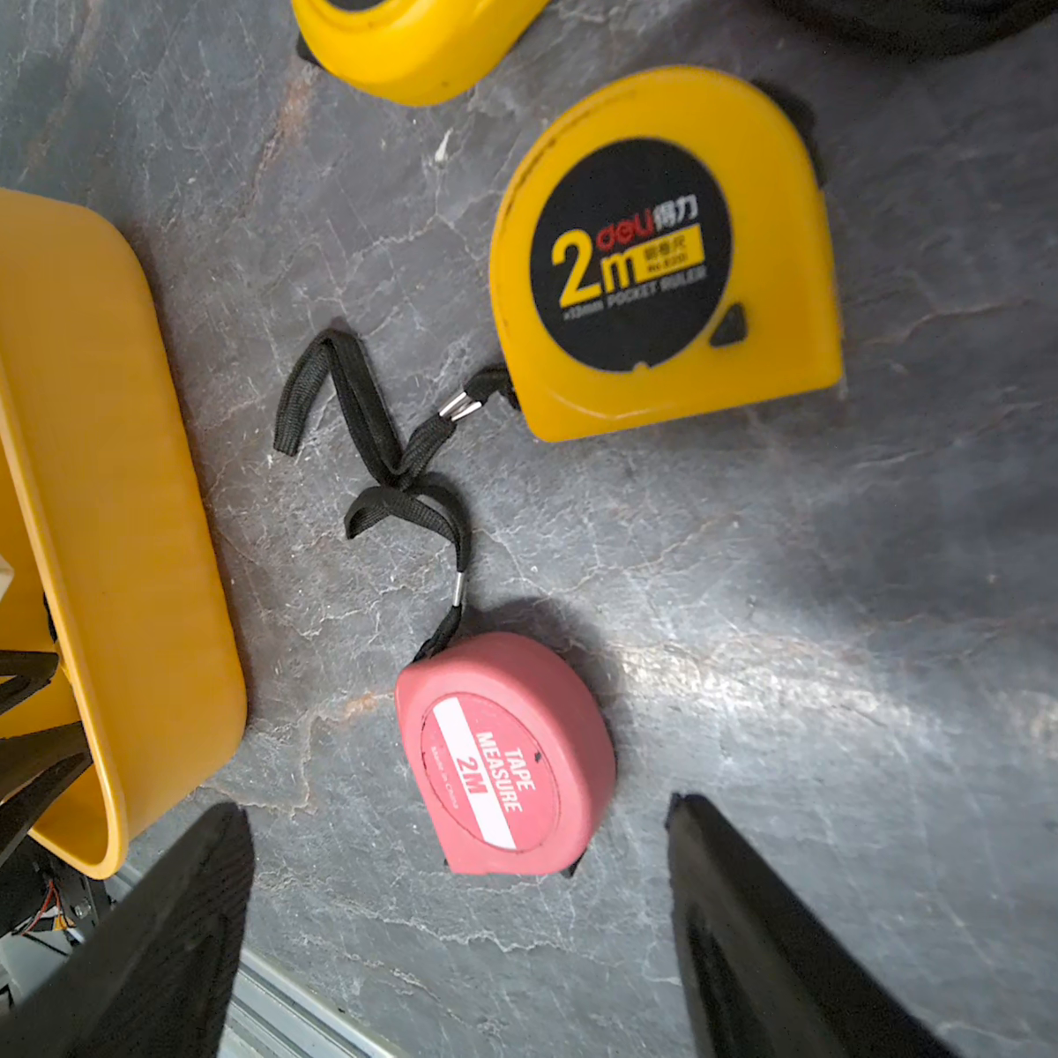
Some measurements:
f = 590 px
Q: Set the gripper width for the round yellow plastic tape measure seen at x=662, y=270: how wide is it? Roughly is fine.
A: 6 cm.
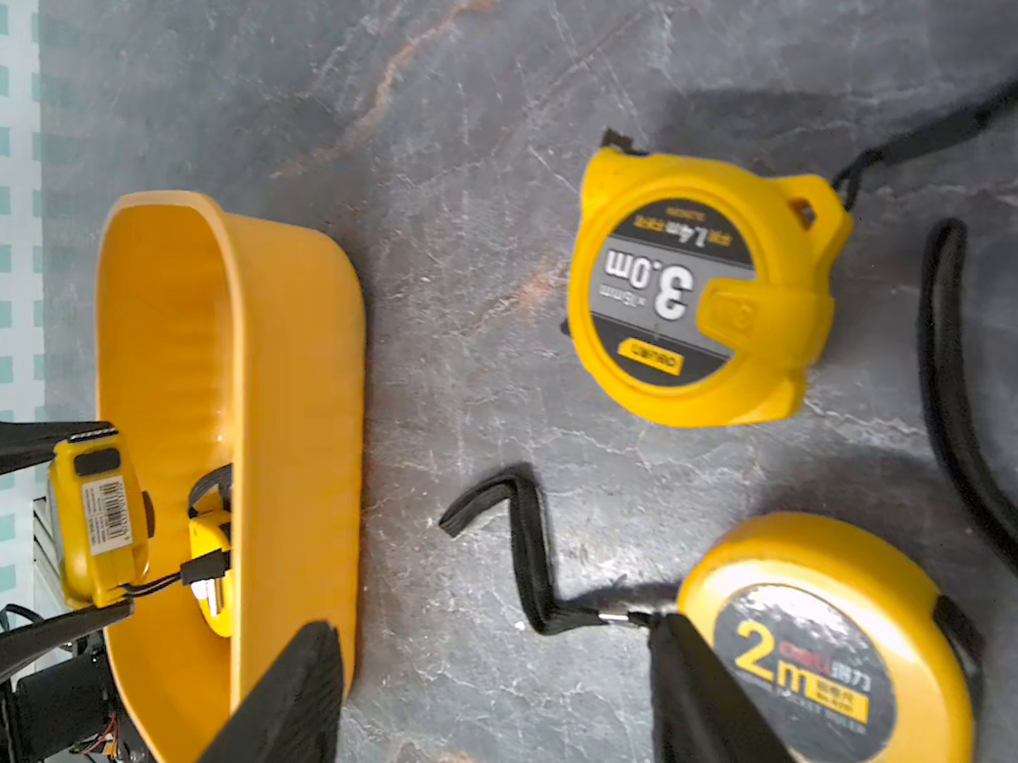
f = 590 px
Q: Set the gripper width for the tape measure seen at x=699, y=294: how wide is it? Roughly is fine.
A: 6 cm.
